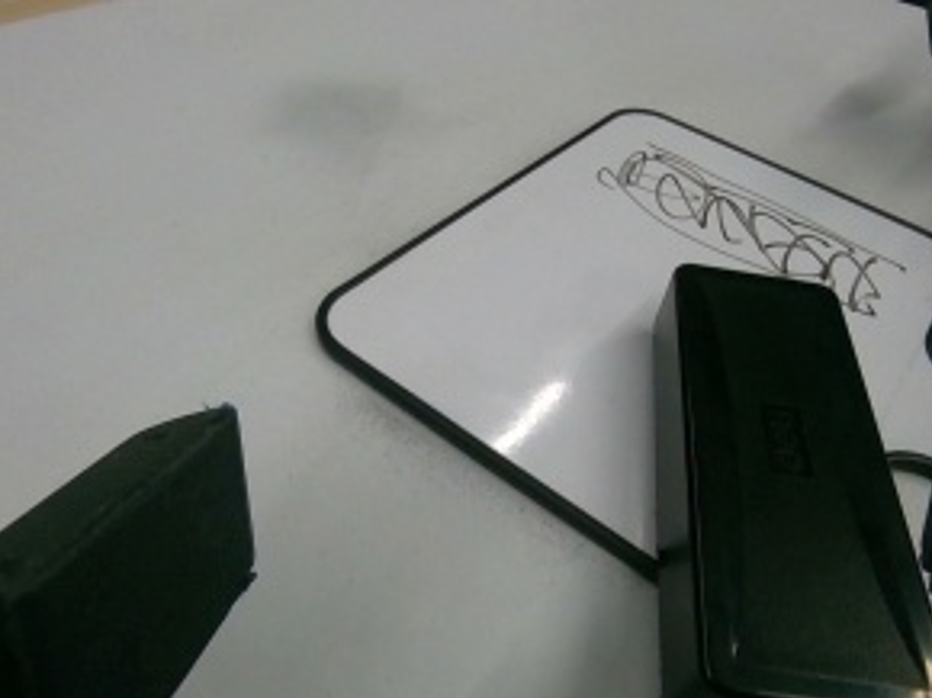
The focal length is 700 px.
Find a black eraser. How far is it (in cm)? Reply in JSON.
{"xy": [805, 667], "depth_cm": 12.7}
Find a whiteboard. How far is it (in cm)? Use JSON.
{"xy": [493, 326], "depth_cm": 21.9}
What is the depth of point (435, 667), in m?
0.15
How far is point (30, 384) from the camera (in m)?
0.19
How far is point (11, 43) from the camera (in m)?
0.31
